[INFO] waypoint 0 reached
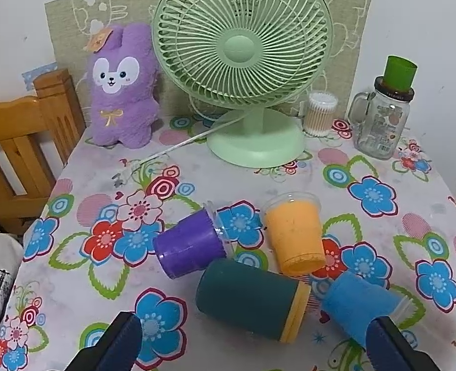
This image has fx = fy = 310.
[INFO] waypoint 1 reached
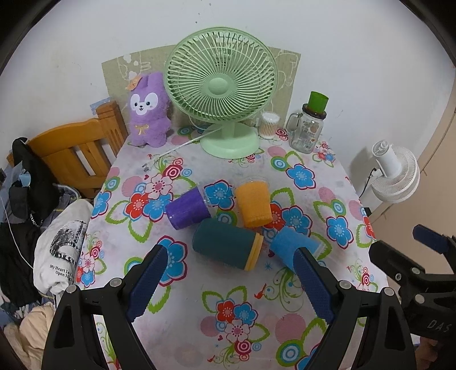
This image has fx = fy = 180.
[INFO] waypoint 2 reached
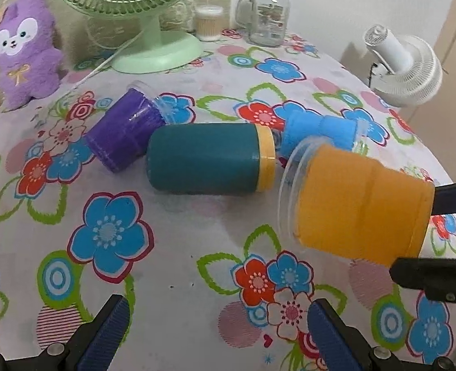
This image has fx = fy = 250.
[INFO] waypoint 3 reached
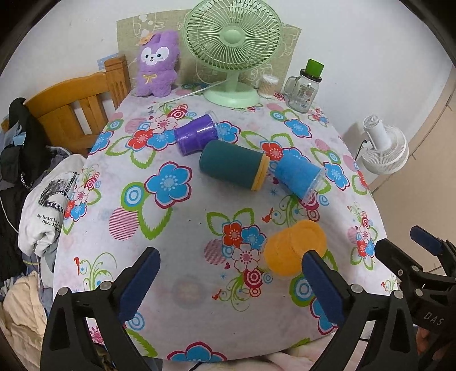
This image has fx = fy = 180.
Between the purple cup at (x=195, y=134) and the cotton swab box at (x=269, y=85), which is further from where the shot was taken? the cotton swab box
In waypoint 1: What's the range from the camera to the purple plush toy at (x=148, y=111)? 39.8 centimetres
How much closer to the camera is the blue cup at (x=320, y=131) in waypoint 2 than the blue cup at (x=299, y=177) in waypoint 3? 4.3 centimetres
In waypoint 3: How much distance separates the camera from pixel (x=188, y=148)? 30.2 centimetres
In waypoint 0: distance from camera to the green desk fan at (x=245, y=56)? 33.7 centimetres
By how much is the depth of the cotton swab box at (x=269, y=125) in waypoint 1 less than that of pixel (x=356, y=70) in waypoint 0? 7.7 centimetres
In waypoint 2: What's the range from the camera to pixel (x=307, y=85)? 38.6 centimetres
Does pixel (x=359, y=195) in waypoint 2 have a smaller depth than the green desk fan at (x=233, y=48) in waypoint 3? yes
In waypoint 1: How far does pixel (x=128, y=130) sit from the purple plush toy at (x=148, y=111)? 18.8 centimetres
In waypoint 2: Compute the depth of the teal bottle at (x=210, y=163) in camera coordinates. 20.7 centimetres
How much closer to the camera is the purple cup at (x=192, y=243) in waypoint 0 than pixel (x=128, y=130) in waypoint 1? 19.4 centimetres
